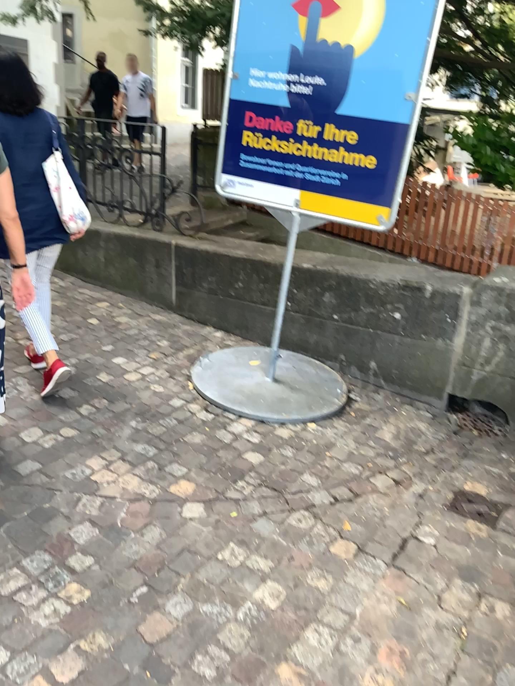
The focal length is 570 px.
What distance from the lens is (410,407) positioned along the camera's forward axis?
3.39 m

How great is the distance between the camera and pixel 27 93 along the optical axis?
2750mm

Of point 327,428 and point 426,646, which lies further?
point 327,428

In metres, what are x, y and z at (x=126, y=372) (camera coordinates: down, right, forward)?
(0.22, -0.76, 3.32)

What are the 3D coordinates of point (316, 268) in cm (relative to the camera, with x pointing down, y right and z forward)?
(-44, 39, 368)

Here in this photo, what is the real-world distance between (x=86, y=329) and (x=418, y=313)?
215 centimetres

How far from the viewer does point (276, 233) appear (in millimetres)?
4160

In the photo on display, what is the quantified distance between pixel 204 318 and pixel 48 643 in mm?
2764

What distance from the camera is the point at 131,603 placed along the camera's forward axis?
180cm

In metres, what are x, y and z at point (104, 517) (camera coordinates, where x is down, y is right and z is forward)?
(0.69, -0.58, 2.18)

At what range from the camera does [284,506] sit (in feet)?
7.73

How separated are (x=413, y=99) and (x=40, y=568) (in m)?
2.49

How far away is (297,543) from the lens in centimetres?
214

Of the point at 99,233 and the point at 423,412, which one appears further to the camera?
the point at 99,233

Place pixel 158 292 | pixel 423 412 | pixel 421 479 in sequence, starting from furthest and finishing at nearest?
pixel 158 292 > pixel 423 412 > pixel 421 479

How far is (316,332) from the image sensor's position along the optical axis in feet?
12.4

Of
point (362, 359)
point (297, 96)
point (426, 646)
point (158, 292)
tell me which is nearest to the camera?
point (426, 646)

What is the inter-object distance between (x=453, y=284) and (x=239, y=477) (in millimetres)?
1690

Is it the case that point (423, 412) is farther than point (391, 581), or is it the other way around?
point (423, 412)

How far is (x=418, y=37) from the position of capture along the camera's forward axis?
256 cm

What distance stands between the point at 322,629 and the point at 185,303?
286cm

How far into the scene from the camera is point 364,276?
3523 millimetres

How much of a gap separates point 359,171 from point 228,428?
4.76 ft
